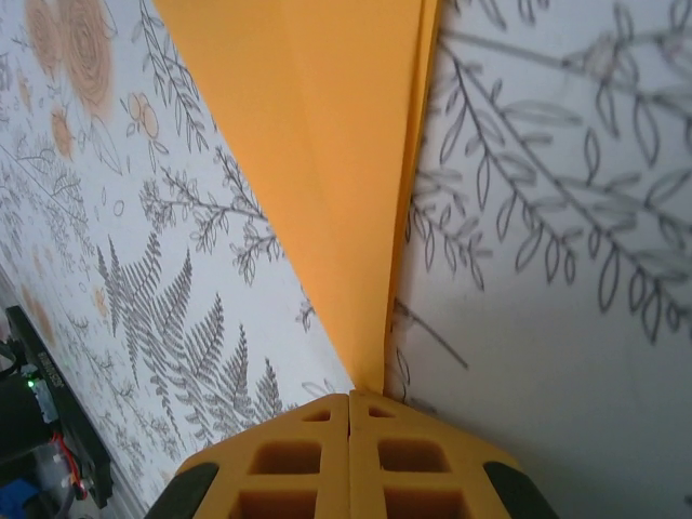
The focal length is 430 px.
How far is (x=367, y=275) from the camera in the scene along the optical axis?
8.2 centimetres

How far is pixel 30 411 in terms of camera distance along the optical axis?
0.331 metres

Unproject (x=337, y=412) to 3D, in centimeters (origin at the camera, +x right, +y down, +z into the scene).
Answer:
(-0.2, 2.9, 8.1)

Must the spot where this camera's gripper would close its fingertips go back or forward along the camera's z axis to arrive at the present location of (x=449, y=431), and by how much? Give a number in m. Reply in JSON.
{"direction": "back", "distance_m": 0.021}

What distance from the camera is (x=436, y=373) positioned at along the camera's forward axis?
79 millimetres

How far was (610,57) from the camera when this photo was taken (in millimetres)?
49

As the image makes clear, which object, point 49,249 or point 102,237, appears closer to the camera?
point 102,237

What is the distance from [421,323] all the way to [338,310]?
0.063 feet

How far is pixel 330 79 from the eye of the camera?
75mm

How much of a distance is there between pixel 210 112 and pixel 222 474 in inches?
3.22

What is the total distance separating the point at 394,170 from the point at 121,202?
12.7 cm

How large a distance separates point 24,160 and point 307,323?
9.13 inches

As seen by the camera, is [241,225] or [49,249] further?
[49,249]

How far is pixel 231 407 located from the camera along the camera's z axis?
14.2 centimetres

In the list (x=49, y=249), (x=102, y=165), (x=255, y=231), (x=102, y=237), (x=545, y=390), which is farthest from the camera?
(x=49, y=249)

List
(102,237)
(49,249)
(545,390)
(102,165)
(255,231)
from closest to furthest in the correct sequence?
(545,390)
(255,231)
(102,165)
(102,237)
(49,249)

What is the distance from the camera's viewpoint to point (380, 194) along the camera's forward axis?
7.5cm

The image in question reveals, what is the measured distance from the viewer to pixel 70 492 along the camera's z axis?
360 millimetres

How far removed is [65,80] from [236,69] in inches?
4.57

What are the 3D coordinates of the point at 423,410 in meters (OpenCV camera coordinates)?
(0.015, 0.030, 0.084)

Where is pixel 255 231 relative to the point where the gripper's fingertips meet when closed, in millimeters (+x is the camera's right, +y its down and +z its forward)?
(-23, -41, 12)

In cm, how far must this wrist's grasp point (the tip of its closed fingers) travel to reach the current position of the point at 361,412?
1.5

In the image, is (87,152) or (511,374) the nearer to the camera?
(511,374)

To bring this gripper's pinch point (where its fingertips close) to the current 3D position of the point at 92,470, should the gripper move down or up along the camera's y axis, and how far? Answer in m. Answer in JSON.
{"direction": "down", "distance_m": 0.115}

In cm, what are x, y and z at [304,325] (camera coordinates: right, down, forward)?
(-1.0, 1.6, 10.3)

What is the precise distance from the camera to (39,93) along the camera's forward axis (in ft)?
0.623
